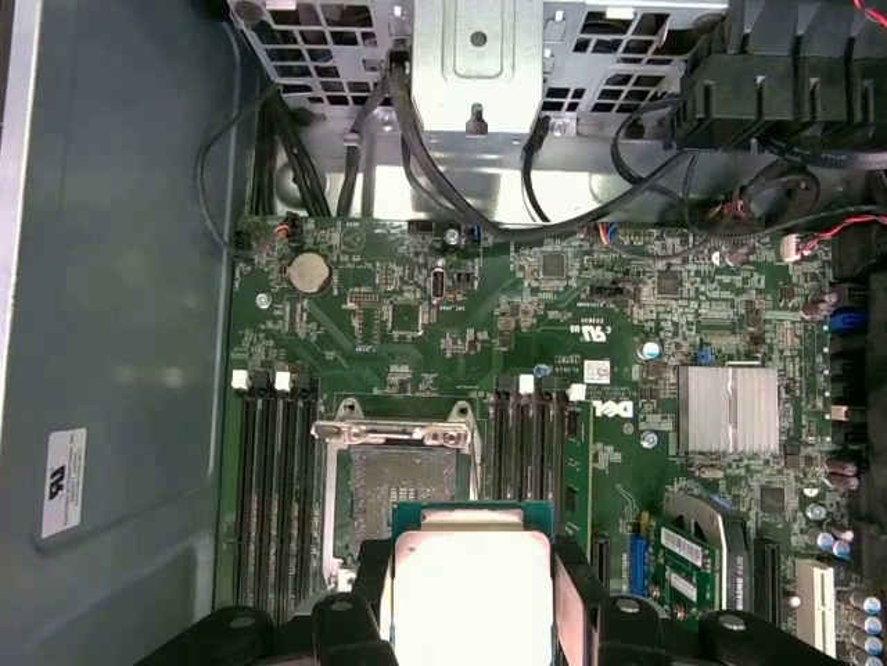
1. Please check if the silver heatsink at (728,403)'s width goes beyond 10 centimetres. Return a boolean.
false
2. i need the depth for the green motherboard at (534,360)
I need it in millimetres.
Roughly 274 millimetres.
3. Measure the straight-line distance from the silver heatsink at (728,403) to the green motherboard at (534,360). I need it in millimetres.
That's roughly 95 millimetres.
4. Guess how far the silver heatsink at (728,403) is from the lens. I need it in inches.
Around 10.3 inches.
